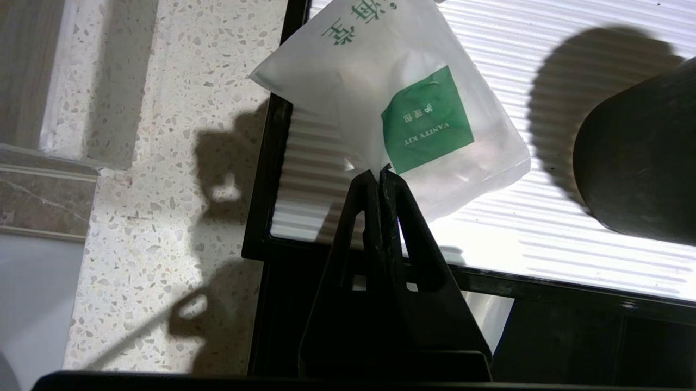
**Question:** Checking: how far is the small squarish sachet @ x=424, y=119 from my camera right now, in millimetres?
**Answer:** 132 mm

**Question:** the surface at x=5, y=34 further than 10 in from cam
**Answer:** Nope

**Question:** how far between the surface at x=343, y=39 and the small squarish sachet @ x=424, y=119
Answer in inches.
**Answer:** 1.6 in

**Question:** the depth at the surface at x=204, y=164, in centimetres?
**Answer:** 19.9 cm

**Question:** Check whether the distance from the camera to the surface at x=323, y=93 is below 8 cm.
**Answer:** Nope

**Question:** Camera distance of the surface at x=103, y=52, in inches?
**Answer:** 6.6 in

